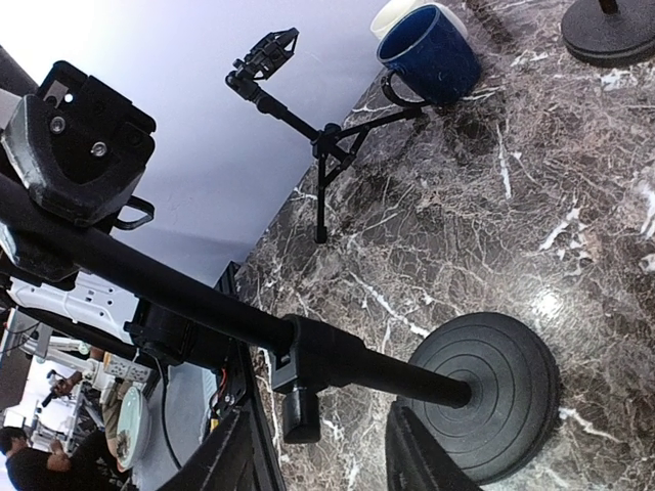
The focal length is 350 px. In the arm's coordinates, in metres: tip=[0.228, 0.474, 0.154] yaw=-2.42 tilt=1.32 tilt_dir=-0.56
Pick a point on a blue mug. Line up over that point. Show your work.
Blue mug: at (424, 50)
Where the gripper would land: (490, 444)
Gap right in the picture ≈ 0.081 m, after correcting for the viewing angle (in raw pixels, the point is left of the landing spot)
Gap up in the picture ≈ 0.311 m
Picture right, in the arm's axes = (cos(yaw), sin(yaw)) = (cos(-2.42), sin(-2.42)) = (-0.751, -0.661)
Picture up, in the arm's axes = (-sin(yaw), cos(yaw)) = (0.661, -0.751)
Move = gap right × picture right + gap up × picture up = 0.081 × (-0.751, -0.661) + 0.311 × (0.661, -0.751) = (0.145, -0.287) m
New position = tip + move = (0.228, 0.474) + (0.145, -0.287) = (0.373, 0.187) m
Distance to move = √(0.145² + (-0.287)²) = 0.322 m
Lined up to begin with (within 0.02 m)? 0.322 ≥ 0.02, so no
